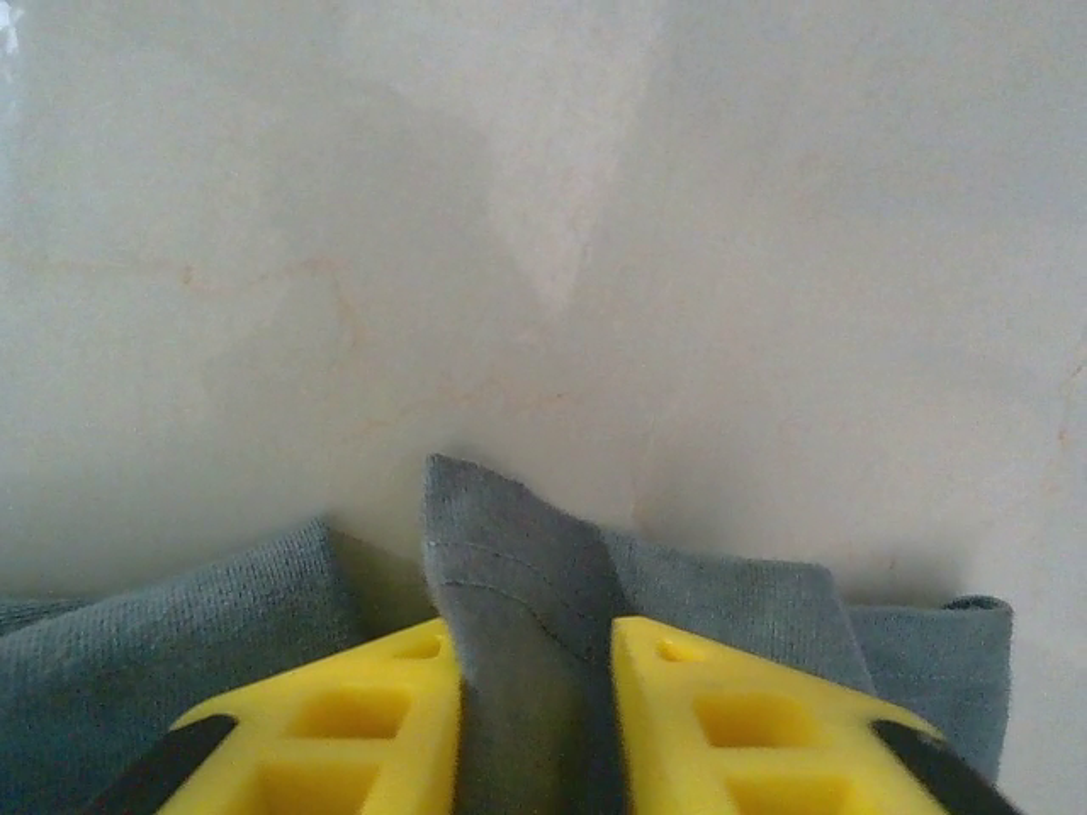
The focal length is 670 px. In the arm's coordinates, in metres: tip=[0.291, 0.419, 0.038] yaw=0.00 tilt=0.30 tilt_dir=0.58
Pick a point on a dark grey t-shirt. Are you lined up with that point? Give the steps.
Dark grey t-shirt: pixel (510, 544)
Where the gripper would land: (549, 646)
Error right in the picture: about -0.004 m
Error up in the picture: about 0.013 m
Picture right, in the arm's axes = (cos(yaw), sin(yaw)) = (cos(0.00), sin(0.00)) = (1.000, 0.000)
Picture up, in the arm's axes = (-sin(yaw), cos(yaw)) = (0.000, 1.000)
Move = error right * picture right + error up * picture up = -0.004 * (1.000, 0.000) + 0.013 * (0.000, 1.000) = (-0.004, 0.013) m
Goal = tip + move = (0.291, 0.419) + (-0.004, 0.013) = (0.287, 0.432) m
Length of the move = sqrt((-0.004)^2 + 0.013^2) = 0.014 m
Lined up (within 0.02 m)? 0.014 < 0.02, so yes
